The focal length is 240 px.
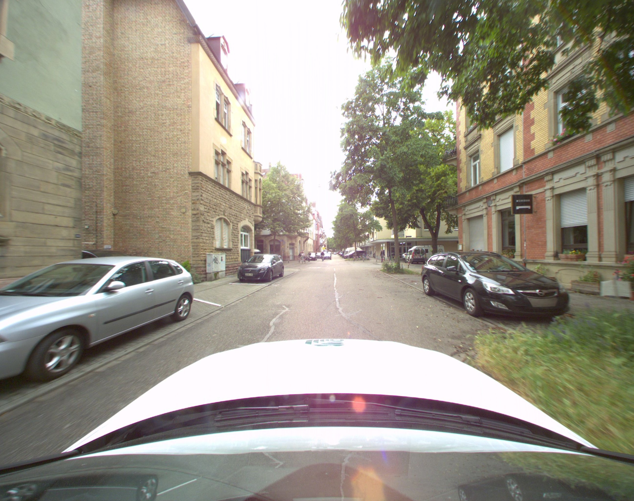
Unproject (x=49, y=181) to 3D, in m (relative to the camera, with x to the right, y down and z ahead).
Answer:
(-6.40, -1.56, 5.59)

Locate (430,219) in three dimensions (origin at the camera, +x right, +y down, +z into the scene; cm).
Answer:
(1490, -400, 3247)

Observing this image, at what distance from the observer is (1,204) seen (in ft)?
15.9

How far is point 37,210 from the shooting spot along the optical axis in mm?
5369

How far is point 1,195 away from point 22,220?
1.80ft

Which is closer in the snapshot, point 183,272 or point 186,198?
point 183,272

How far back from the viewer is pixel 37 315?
110 inches

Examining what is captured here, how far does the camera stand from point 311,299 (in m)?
7.64

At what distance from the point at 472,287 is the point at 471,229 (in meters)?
11.0

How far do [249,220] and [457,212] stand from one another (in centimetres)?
1512

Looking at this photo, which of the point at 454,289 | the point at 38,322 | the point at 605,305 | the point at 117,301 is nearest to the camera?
the point at 38,322

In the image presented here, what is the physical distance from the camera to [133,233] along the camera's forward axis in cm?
1201

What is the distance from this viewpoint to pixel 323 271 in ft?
60.7

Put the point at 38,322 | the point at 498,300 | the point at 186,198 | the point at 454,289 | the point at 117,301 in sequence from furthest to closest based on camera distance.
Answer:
the point at 186,198 > the point at 454,289 > the point at 498,300 > the point at 117,301 > the point at 38,322

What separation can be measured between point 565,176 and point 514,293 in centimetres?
672

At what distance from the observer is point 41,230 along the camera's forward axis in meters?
5.43

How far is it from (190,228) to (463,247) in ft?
52.7

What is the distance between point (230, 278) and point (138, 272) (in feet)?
29.8

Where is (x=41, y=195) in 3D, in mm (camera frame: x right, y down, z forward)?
(-6433, -1225, 5451)

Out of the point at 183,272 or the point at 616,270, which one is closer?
the point at 183,272

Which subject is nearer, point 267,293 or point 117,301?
point 117,301

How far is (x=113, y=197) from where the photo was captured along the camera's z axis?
476 inches

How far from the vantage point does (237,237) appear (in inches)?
640
